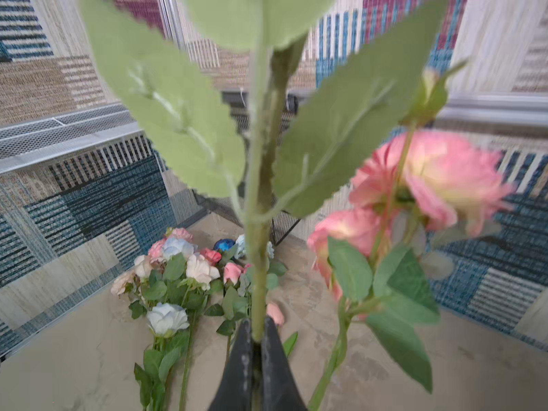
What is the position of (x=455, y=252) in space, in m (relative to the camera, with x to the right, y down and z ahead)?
(0.350, 0.085, 0.479)

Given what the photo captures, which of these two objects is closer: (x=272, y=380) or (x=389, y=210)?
(x=272, y=380)

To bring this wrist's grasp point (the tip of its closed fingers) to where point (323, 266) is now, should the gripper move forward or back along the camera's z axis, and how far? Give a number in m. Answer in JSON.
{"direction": "forward", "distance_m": 0.075}

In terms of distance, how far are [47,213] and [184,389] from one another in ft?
1.608

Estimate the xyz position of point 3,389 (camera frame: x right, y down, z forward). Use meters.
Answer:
(-0.525, 0.334, 0.410)

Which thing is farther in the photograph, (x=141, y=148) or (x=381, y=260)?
(x=141, y=148)

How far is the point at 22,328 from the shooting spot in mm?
527

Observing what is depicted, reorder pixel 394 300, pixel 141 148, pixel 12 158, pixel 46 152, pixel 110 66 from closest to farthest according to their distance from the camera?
pixel 110 66, pixel 394 300, pixel 12 158, pixel 46 152, pixel 141 148

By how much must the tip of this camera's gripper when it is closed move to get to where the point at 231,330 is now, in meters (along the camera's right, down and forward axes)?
(-0.084, 0.193, 0.382)

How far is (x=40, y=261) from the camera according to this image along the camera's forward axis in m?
0.524

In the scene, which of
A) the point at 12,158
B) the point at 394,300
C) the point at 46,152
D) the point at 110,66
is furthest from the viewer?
the point at 46,152

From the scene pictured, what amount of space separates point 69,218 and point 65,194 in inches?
2.36

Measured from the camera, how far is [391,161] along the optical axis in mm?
138

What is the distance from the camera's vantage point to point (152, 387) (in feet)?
1.257

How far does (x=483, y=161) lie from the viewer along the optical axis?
116 mm

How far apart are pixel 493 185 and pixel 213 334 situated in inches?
19.99

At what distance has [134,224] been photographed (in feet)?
2.265

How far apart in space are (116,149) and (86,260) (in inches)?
11.87

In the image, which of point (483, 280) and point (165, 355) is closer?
point (165, 355)

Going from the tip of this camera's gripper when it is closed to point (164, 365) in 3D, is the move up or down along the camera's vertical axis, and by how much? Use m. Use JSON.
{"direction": "down", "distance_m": 0.213}

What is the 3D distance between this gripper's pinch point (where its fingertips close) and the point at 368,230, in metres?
0.090

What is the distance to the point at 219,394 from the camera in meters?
0.060

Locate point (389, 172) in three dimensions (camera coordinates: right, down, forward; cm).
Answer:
(6.6, -1.8, 13.9)

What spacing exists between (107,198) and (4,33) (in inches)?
14.13

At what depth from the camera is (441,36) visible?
0.349m

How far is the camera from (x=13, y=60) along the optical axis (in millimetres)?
406

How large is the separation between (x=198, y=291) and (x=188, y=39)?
631 millimetres
